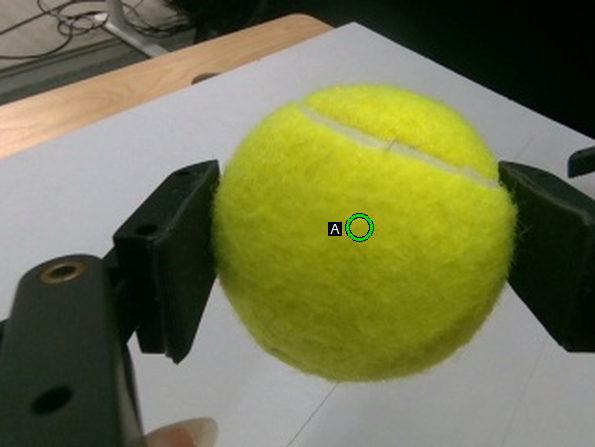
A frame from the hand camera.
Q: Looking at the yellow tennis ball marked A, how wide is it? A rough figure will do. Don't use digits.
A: sixty-seven millimetres
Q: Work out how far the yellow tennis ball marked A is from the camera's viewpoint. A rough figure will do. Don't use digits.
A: seventy-five millimetres
